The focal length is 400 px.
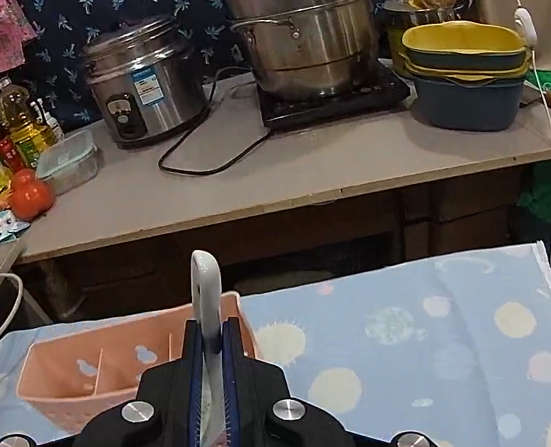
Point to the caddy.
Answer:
[94, 374]

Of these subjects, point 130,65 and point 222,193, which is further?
point 130,65

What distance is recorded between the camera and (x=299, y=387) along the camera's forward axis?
35.9 centimetres

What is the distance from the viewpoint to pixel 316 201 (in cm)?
56.8

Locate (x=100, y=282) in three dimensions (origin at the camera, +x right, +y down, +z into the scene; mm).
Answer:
(-380, 130, 813)

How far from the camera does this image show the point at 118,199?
0.686 meters

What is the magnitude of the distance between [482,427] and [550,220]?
61.1 centimetres

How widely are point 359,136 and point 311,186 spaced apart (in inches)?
6.04

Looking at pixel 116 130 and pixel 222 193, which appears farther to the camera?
pixel 116 130

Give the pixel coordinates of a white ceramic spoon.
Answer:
(206,298)

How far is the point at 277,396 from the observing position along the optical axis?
0.080m

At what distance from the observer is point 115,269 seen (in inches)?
31.06

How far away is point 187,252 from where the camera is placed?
0.759 m

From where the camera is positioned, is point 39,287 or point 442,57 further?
point 39,287

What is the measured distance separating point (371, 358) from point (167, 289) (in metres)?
0.566

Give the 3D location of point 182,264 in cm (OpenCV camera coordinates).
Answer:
(-18.6, 8.2, 78.5)

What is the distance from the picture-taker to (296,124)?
71.9 cm

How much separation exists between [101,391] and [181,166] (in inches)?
20.37

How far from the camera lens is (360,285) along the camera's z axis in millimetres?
445
